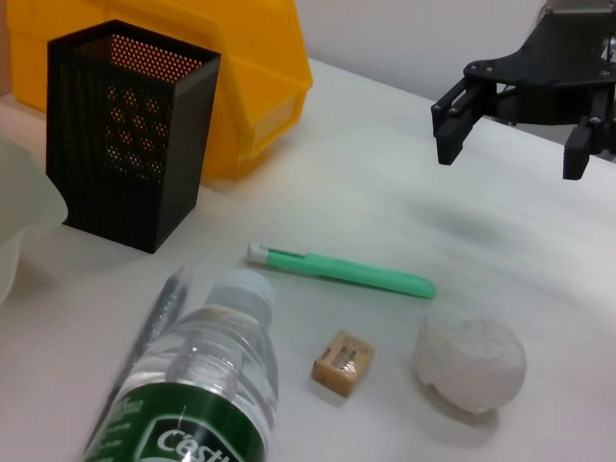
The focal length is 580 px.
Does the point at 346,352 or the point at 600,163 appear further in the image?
the point at 600,163

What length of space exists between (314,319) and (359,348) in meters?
0.042

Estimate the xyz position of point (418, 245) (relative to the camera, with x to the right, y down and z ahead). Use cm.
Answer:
(8.9, 0.9, 44.9)

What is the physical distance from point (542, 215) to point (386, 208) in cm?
17.0

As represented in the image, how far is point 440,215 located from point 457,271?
3.38 inches

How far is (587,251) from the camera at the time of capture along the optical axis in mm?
513

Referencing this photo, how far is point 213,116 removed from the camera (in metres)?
0.418

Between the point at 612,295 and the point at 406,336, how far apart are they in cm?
20.6

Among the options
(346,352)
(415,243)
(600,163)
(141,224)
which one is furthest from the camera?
(600,163)

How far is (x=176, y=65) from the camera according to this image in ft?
1.215

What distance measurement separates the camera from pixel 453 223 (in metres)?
0.497

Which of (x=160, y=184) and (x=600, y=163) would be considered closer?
(x=160, y=184)

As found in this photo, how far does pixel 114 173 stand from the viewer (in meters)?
0.336

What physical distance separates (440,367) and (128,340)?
6.22 inches

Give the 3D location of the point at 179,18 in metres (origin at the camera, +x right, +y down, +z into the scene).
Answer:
(-0.080, -0.142, 0.390)

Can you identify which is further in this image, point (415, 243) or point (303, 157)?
point (303, 157)

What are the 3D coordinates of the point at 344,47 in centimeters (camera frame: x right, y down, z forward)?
(6.0, -26.4, 83.3)

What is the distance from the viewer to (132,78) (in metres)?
0.303

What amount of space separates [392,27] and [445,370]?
61.9 cm

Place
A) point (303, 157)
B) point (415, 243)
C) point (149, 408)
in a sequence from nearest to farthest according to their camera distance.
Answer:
point (149, 408), point (415, 243), point (303, 157)

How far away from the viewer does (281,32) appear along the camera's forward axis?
505 millimetres

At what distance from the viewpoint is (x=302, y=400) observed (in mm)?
289

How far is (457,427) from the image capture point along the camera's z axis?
0.984ft
